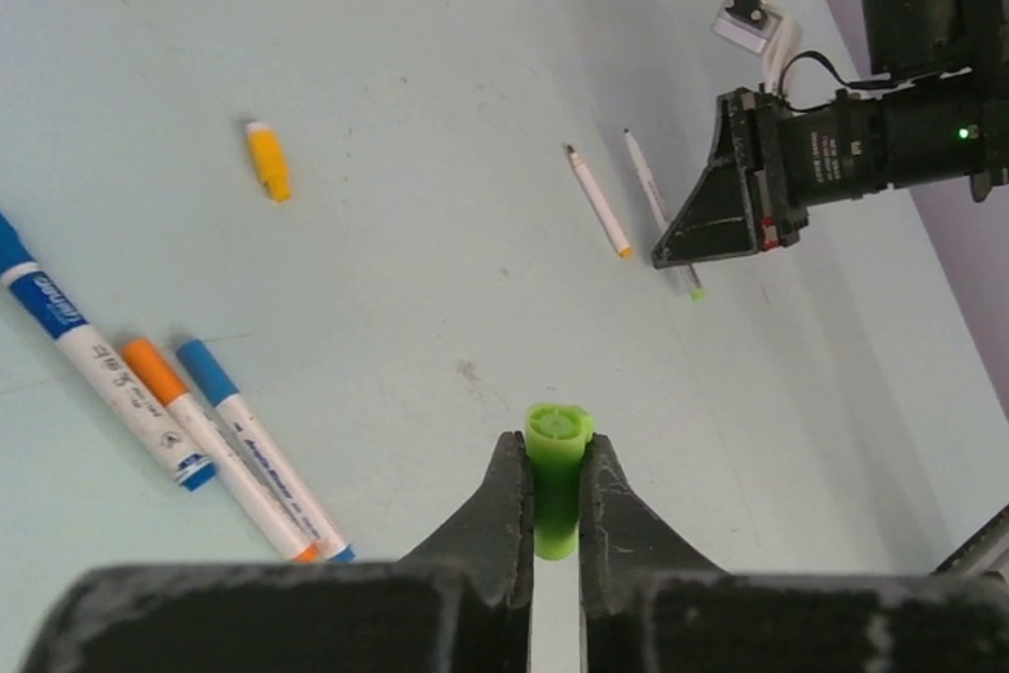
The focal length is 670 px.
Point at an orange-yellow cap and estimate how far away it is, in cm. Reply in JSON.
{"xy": [150, 366], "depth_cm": 28.2}
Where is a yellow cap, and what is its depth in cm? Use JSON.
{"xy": [264, 145], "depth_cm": 33.6}
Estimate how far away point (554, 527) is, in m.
0.09
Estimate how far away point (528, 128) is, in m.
0.45
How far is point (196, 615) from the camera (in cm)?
3.3
